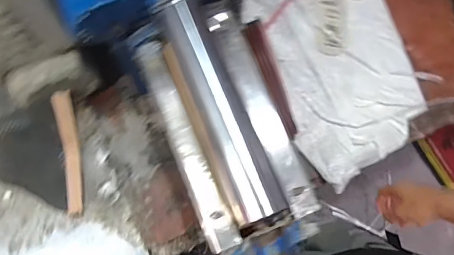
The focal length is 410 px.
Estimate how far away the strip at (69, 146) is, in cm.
71.1
